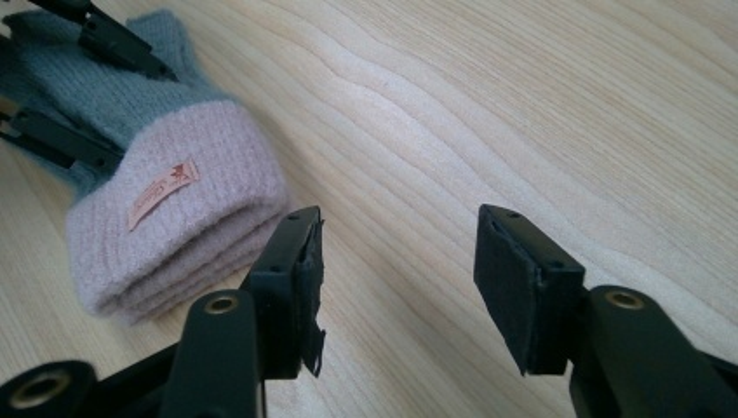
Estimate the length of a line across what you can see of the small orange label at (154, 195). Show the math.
True span ≈ 2.9 cm
Edge pixels: (127, 216), (194, 165)
Span in the image = sqrt((194 - 127)^2 + (216 - 165)^2) = 84 px
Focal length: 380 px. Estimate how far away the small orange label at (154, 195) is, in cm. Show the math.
Distance from the camera = focal length * true span / span in the image = 380 * 2.9 / 84 = 13.1 cm
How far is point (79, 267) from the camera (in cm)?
12.8
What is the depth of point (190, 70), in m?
0.187
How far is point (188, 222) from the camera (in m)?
0.128
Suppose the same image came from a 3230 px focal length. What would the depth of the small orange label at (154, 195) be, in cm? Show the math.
Distance from the camera = focal length * true span / span in the image = 3230 * 2.9 / 84 = 111.5 cm
